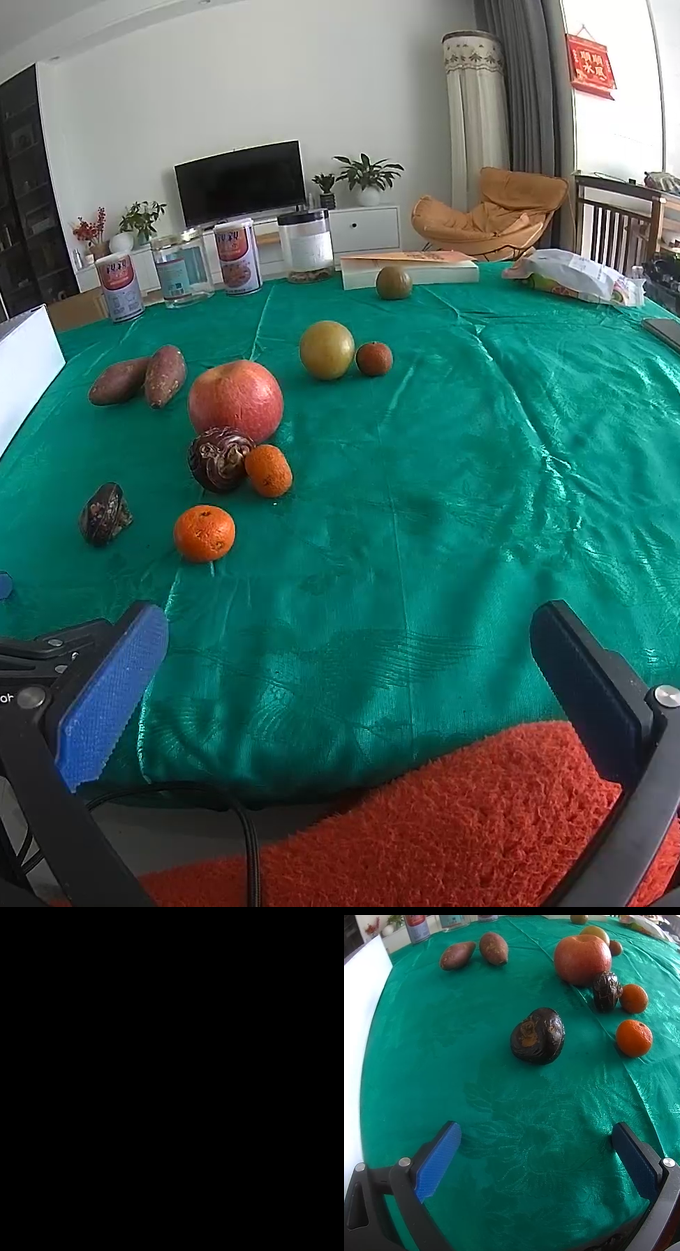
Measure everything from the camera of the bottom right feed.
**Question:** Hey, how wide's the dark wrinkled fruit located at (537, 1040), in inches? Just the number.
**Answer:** 1.6

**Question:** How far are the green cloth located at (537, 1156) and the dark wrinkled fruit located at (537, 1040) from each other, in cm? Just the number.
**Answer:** 7.6

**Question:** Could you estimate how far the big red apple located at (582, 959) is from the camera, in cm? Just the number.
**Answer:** 15.5

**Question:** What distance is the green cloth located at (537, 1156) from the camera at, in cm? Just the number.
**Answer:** 10.5

